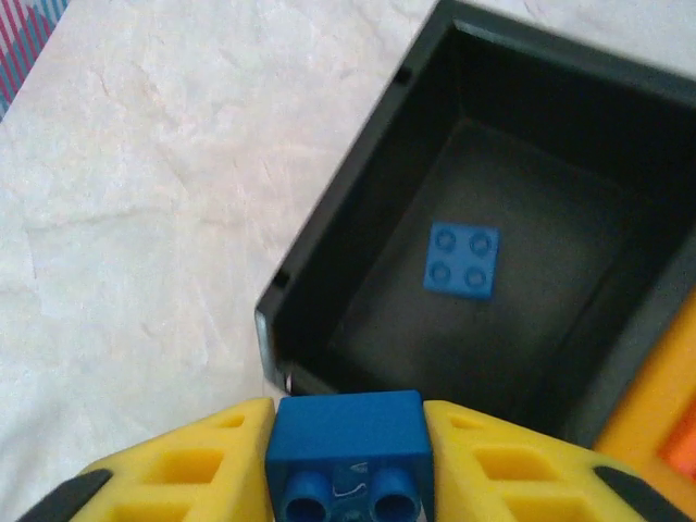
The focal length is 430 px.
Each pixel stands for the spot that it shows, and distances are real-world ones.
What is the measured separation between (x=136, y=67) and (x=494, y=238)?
28.4 centimetres

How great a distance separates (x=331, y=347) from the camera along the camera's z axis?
234 millimetres

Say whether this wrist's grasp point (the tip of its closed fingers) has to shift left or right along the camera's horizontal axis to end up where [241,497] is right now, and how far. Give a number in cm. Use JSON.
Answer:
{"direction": "left", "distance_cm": 1.6}

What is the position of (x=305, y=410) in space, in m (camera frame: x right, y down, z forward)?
(-0.008, 0.030, 0.085)

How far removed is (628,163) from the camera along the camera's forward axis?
17.7 centimetres

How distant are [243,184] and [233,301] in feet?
0.243

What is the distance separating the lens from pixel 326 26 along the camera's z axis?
0.265m

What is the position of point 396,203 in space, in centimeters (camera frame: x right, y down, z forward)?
(2.6, -2.9, 21.1)

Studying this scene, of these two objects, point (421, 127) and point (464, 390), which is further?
point (464, 390)

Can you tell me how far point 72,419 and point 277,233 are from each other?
0.195 metres

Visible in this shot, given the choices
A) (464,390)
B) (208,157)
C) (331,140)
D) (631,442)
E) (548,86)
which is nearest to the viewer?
(631,442)

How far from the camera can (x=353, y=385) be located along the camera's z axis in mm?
209

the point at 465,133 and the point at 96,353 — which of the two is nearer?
the point at 465,133

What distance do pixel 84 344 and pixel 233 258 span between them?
5.12 inches

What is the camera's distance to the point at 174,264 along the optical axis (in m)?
0.279

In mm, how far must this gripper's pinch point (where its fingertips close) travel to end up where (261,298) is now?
84

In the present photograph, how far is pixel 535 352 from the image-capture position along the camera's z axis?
0.202 metres

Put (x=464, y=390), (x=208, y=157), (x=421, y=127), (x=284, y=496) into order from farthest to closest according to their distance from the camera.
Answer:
1. (x=208, y=157)
2. (x=464, y=390)
3. (x=421, y=127)
4. (x=284, y=496)

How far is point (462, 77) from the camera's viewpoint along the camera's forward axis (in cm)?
18.7

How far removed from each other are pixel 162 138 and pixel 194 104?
32 millimetres

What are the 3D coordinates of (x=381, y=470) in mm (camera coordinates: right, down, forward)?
(7, 36, 74)

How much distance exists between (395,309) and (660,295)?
12.2 cm

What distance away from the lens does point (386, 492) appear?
0.071 meters

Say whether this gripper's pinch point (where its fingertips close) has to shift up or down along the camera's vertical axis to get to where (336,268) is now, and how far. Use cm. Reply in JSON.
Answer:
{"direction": "up", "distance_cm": 3.3}

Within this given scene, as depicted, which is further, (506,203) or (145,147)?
(145,147)

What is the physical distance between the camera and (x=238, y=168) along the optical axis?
273mm

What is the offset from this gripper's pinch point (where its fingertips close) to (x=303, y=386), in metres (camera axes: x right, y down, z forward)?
(-0.019, 0.022, 0.103)
